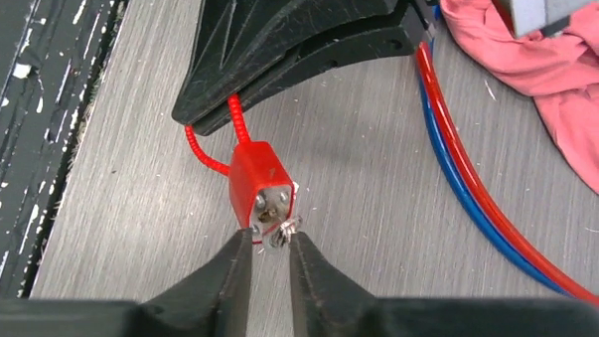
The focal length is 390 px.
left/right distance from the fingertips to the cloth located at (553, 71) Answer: For the cloth located at (553, 71): 27.7 centimeters right.
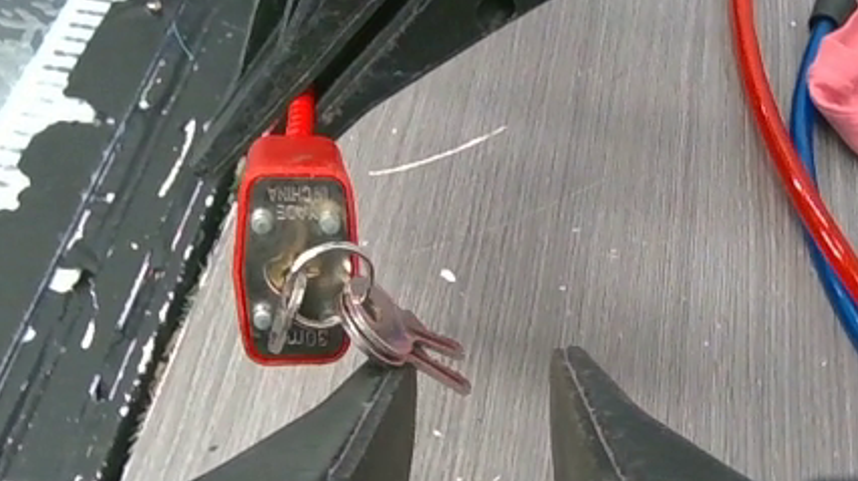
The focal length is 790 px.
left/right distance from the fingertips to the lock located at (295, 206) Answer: For the lock located at (295, 206): 2.8 centimeters left.
